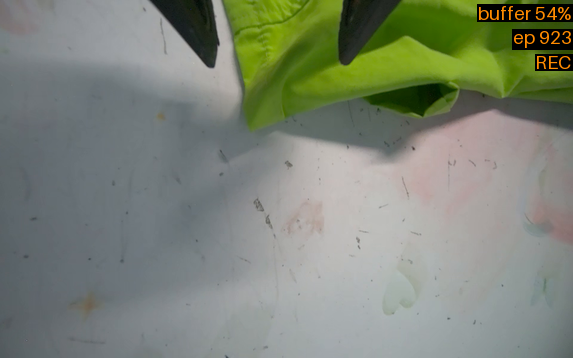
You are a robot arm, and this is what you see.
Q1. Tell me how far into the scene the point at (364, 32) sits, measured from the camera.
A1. 7.3 cm from the camera.

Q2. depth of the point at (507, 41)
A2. I'd say 16.4 cm.

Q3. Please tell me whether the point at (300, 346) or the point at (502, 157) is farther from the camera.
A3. The point at (502, 157) is farther.

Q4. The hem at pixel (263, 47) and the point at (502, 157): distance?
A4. Just about 23.9 cm.

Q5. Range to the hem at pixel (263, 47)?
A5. 12.6 cm, roughly.

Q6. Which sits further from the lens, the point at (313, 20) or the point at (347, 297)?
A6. Probably the point at (347, 297).

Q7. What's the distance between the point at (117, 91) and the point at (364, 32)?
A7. About 12.4 cm apart.

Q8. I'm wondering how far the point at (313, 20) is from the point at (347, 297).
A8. About 17.7 cm apart.

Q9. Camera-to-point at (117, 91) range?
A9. Looks like 10.9 cm.

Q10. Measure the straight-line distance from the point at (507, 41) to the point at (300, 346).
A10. ~27.4 cm

